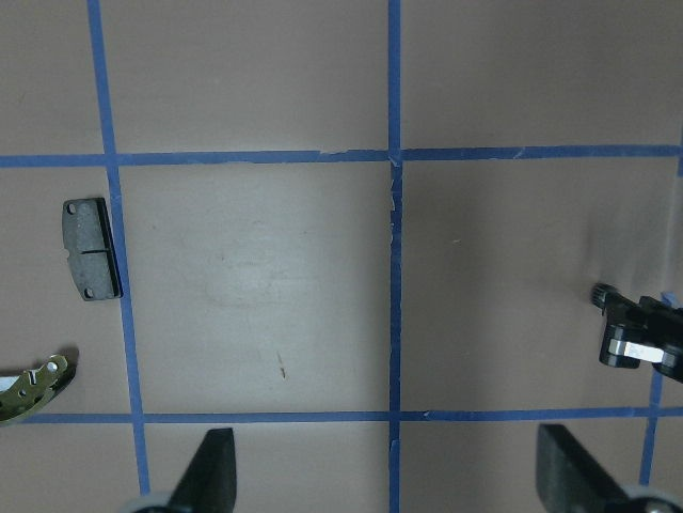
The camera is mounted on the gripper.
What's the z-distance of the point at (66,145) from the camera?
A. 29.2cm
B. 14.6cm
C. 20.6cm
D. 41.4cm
D
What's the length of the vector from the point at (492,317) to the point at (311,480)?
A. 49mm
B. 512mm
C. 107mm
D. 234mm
D
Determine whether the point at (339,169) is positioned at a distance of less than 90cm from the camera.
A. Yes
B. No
A
